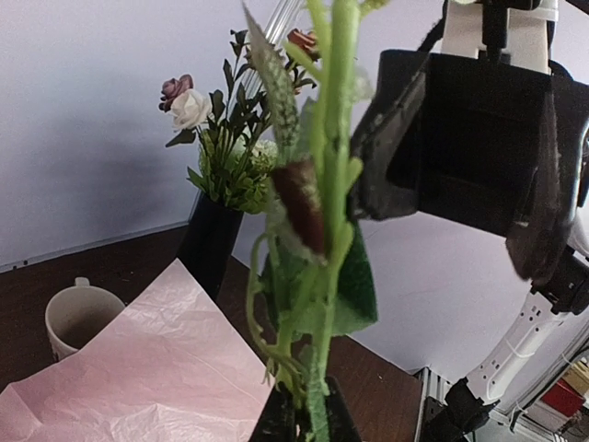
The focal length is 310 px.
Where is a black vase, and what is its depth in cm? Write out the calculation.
Location: (207, 244)
Endpoints: (184, 238), (230, 253)
Size in the image = √((230 - 184)² + (253 - 238)²) = 48 px
Real size ≈ 7.8 cm
Distance = focal length · real size / size in the image = 310 · 7.8 / 48 = 50.4 cm
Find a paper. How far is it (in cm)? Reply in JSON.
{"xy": [168, 373], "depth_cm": 28.5}
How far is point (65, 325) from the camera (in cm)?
25.8
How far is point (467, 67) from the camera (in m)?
0.09
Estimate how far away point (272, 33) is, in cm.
65.8
